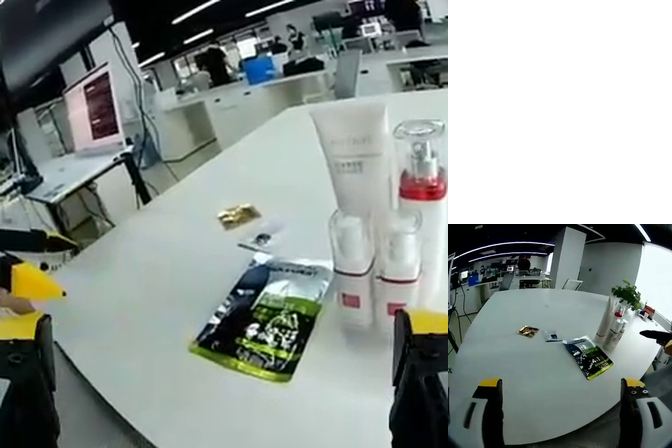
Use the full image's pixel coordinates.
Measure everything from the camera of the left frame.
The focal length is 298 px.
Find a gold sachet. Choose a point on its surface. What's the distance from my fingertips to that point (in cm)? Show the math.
Where the fingertips would meet: pixel (247, 306), depth: about 12.8 cm
Gold sachet: pixel (239, 218), depth: about 50.6 cm
Ahead = object depth - fingertip depth = 50.6 - 12.8 = 37.8 cm
Right of the fingertips: about 1.8 cm
Down from the fingertips: about 0.2 cm
Distance = sqrt(ahead^2 + right^2 + down^2) = sqrt(37.8^2 + 1.8^2 + 0.2^2) = 37.8 cm
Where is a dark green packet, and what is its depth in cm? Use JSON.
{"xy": [266, 319], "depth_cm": 27.7}
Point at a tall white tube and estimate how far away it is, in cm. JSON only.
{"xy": [354, 165], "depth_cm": 20.9}
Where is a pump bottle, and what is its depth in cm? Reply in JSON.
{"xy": [423, 189], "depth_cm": 17.4}
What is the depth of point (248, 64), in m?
2.870
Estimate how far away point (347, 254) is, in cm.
18.9
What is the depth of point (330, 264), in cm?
32.2
